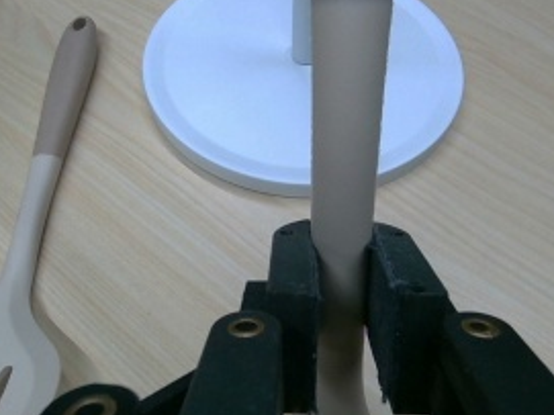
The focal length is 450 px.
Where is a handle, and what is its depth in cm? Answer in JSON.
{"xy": [70, 76], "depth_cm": 27.1}
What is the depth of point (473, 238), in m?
0.24
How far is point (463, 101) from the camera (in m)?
0.29
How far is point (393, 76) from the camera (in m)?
0.29
